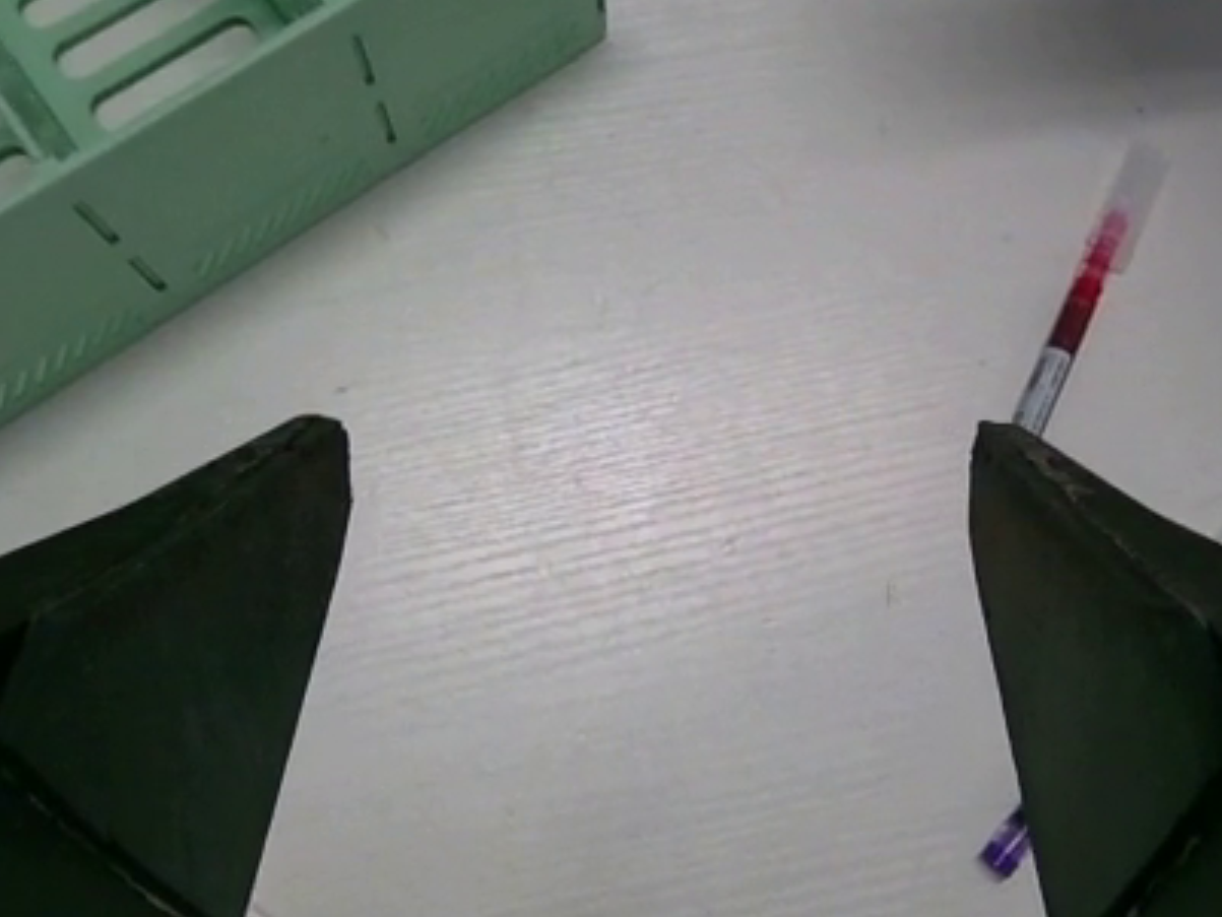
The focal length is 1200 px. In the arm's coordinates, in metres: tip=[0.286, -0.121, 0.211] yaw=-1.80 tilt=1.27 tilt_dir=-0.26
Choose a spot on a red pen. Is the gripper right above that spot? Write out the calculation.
Red pen: pixel (1089, 287)
Where the gripper would land: (614, 641)
Gap right in the image ≈ 0.146 m
Gap up in the image ≈ 0.109 m
Image right, in the arm's axes = (cos(yaw), sin(yaw)) = (cos(-1.80), sin(-1.80)) = (-0.227, -0.974)
Image up, in the arm's axes = (-sin(yaw), cos(yaw)) = (0.974, -0.227)
Move = gap right * image right + gap up * image up = 0.146 * (-0.227, -0.974) + 0.109 * (0.974, -0.227) = (0.073, -0.167) m
Target = tip + move = (0.286, -0.121) + (0.073, -0.167) = (0.359, -0.288) m
Length of the move = sqrt(0.073^2 + (-0.167)^2) = 0.182 m
Lined up (within 0.02 m)? 0.182 >= 0.02, so no
